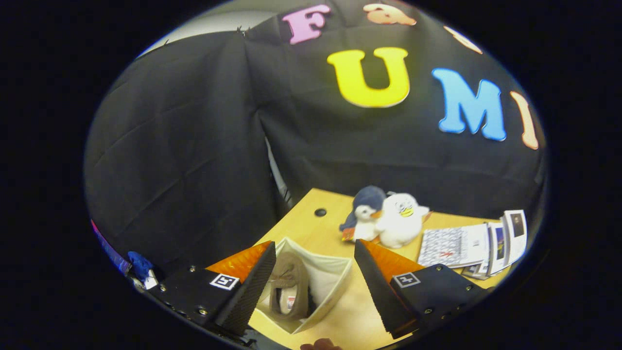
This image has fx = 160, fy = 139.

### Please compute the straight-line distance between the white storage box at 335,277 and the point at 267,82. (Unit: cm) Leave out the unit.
102.7

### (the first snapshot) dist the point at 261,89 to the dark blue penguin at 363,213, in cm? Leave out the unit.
88.2

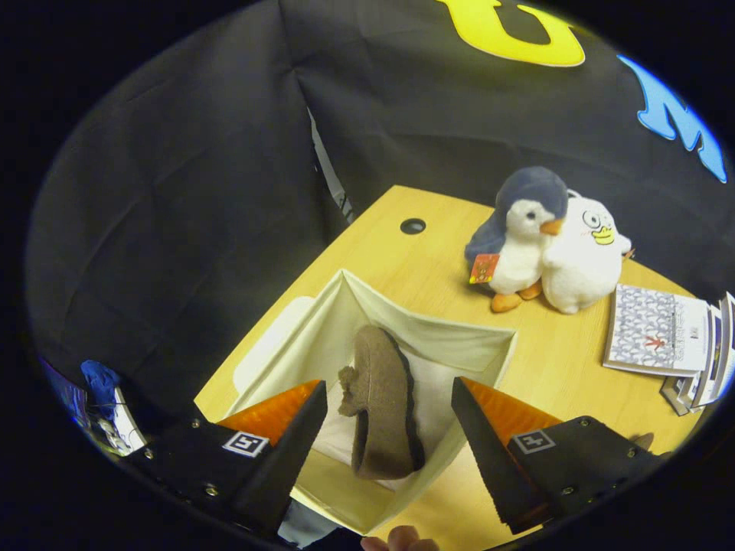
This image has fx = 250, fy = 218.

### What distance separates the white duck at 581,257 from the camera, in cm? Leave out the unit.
23.8

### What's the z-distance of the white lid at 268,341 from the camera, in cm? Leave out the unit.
45.3

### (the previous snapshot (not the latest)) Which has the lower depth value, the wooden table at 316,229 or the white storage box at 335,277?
white storage box

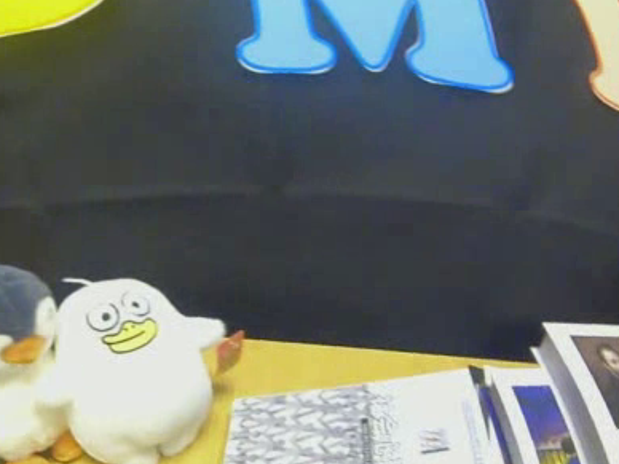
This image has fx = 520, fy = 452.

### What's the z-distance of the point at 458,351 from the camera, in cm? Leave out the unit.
75.3

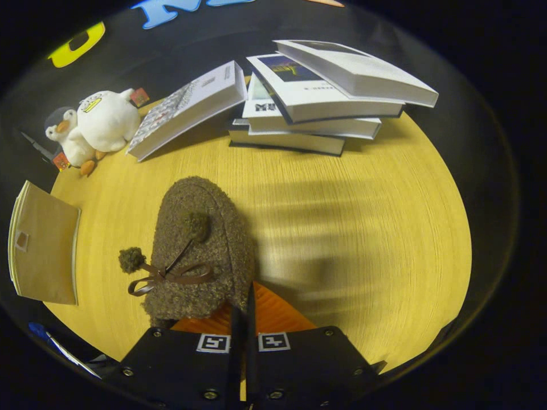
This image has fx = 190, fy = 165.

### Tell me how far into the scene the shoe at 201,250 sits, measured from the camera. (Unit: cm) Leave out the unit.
12.1

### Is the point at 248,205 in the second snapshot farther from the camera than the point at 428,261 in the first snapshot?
yes

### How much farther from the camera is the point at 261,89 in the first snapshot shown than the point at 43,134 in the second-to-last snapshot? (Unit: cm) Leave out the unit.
12.3

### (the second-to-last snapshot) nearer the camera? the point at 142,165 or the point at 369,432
point at 369,432

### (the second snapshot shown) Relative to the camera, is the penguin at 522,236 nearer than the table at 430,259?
yes

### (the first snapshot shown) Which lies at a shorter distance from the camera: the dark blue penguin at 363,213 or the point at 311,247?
dark blue penguin at 363,213

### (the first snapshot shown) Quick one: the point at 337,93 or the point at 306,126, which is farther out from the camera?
point at 306,126

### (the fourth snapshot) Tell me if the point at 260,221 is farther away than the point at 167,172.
no

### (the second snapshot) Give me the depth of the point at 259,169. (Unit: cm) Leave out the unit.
65.6

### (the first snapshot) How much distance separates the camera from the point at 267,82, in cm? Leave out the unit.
68.3

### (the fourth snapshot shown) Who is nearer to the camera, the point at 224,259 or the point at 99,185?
point at 224,259

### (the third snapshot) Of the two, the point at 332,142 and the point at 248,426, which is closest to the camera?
point at 248,426

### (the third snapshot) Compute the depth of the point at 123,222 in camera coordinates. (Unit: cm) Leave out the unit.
66.0

